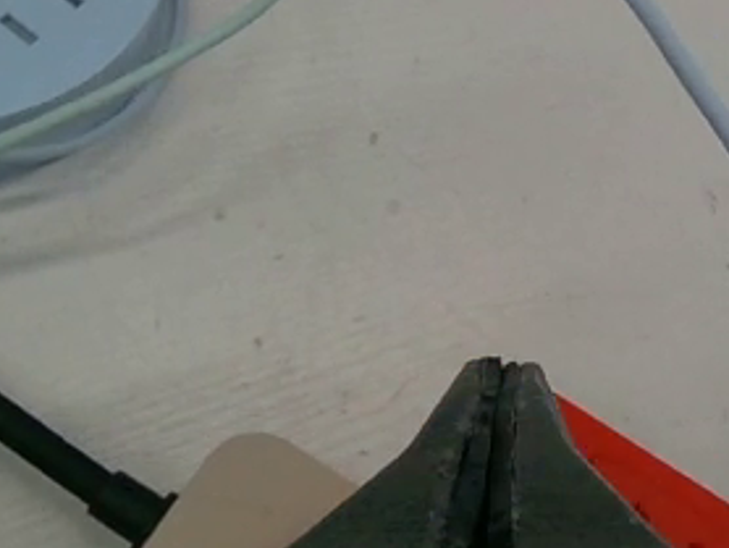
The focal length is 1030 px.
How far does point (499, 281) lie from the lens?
0.26 metres

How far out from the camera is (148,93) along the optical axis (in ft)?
0.80

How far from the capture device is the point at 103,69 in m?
0.22

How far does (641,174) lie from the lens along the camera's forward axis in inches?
11.05

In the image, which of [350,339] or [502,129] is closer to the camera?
[350,339]

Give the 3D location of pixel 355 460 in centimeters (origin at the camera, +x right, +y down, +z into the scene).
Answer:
(-0.1, 4.1, 23.4)

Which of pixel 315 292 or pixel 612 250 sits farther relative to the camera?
pixel 612 250

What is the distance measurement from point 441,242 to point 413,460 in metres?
0.15

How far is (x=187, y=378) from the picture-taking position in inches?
9.09

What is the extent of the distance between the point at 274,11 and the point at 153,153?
0.165ft

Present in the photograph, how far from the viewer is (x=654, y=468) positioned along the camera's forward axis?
6.08 inches

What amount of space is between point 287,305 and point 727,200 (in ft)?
0.44

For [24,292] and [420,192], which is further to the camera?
[420,192]

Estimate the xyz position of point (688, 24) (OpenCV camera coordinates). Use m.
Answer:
(0.100, -0.078, 0.303)

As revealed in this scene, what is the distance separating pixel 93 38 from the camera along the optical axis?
0.720 ft

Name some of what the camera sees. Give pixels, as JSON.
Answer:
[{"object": "red block", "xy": [683, 530]}]

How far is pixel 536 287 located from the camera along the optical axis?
10.24 inches

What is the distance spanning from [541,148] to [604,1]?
0.190ft
